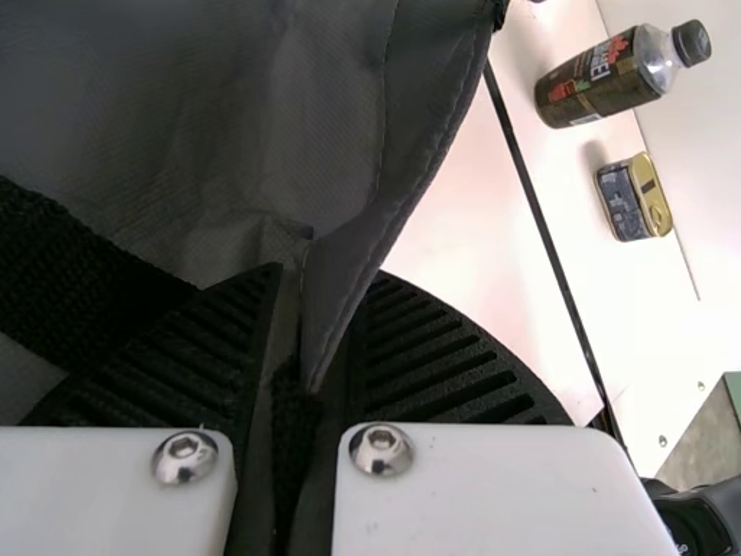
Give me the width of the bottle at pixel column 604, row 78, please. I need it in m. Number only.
0.074

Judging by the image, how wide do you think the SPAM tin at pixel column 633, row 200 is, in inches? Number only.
2.9

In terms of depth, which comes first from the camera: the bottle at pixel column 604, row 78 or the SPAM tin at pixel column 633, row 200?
bottle

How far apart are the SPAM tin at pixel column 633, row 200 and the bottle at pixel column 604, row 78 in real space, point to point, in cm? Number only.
16.3

